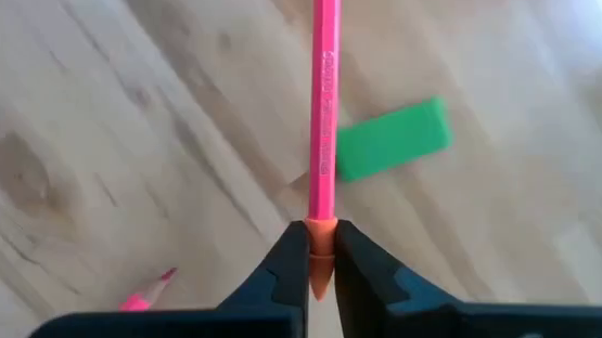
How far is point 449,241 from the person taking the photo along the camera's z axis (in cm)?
14.8

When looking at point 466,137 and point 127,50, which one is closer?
point 127,50

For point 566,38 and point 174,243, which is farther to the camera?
point 566,38

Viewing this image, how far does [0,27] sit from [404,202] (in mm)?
161

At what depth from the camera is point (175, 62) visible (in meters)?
0.128

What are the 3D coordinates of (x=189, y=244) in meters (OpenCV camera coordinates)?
(-0.042, 0.029, 0.132)

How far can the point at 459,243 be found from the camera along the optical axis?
0.149 meters

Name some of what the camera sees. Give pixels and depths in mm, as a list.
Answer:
- pink pencil [323, 102]: 93 mm

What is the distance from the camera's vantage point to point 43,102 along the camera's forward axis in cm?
12.2

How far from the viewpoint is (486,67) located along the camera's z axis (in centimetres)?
14.8

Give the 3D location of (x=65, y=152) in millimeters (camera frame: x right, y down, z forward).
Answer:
(-85, -6, 124)

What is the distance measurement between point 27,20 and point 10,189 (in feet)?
0.197

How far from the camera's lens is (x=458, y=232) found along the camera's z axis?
0.488 feet

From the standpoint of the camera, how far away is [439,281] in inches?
5.84

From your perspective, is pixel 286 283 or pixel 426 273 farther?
pixel 426 273

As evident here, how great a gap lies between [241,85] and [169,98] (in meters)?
0.027

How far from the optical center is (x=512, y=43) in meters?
0.149

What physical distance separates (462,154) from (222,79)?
101mm
